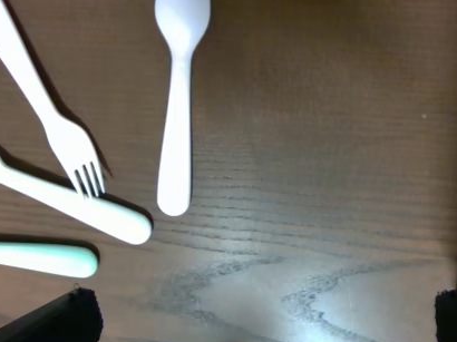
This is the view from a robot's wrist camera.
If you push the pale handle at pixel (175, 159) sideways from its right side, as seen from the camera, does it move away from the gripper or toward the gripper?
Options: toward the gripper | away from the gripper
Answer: away from the gripper
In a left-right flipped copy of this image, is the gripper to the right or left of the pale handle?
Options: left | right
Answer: left
